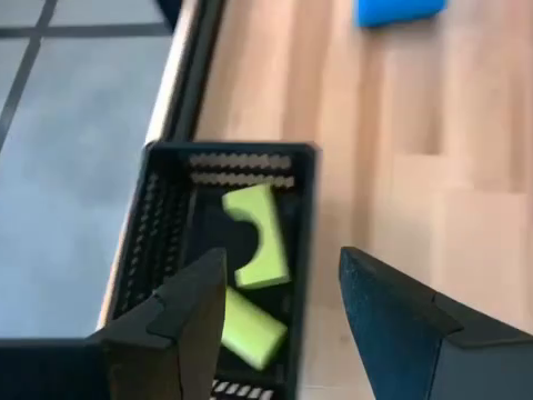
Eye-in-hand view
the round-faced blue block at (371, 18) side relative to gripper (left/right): right
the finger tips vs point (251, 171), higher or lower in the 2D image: lower
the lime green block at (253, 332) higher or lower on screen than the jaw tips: lower
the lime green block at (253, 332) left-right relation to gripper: left
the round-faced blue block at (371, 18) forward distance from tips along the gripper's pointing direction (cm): 21.6
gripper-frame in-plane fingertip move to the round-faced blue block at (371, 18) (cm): 8.0 to the right; 9.6 up
